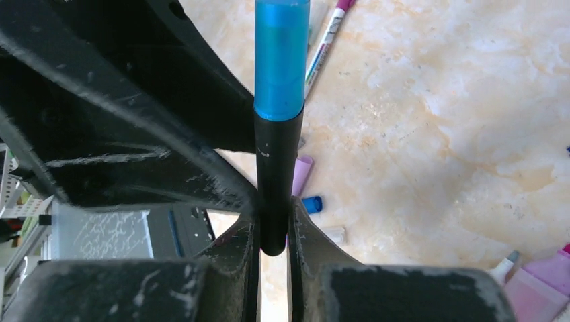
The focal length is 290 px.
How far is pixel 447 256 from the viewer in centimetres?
19.8

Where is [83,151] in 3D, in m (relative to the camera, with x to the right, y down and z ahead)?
(-0.077, -0.004, 0.110)

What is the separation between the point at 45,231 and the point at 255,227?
853 mm

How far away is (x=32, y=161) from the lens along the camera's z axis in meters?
0.10

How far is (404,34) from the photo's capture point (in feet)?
0.80

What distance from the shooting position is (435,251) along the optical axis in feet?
0.67

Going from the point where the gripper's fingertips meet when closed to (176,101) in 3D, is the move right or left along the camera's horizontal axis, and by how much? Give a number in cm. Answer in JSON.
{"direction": "left", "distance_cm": 4.8}

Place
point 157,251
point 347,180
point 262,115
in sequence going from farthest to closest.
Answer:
point 157,251
point 347,180
point 262,115

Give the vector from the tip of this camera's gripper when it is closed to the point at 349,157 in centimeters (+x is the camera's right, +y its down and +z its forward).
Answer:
(6.0, -2.6, 10.8)

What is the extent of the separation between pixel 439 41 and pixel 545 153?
110mm

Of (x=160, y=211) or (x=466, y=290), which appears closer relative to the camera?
(x=466, y=290)

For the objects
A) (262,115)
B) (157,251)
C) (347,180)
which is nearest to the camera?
(262,115)

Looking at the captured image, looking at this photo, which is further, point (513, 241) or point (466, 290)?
point (513, 241)

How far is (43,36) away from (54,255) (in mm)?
772

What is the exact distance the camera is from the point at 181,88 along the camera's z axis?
0.13 m

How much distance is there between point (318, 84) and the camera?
11.48 inches

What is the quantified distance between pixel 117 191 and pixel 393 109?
0.679ft

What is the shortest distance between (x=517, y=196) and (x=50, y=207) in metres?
0.94

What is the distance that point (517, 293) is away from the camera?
0.16 metres

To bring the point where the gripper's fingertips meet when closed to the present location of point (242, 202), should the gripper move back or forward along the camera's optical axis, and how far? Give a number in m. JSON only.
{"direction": "back", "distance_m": 0.046}

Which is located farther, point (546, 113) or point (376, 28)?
point (376, 28)

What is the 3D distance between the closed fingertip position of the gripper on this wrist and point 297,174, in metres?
0.12

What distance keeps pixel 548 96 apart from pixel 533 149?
0.113 feet

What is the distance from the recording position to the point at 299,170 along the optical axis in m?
0.27

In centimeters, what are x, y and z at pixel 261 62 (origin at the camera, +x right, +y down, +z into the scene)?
(-0.6, -2.8, 8.0)

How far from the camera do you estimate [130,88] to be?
93mm

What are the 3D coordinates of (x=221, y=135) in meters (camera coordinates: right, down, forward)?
(-0.031, -0.013, 0.140)
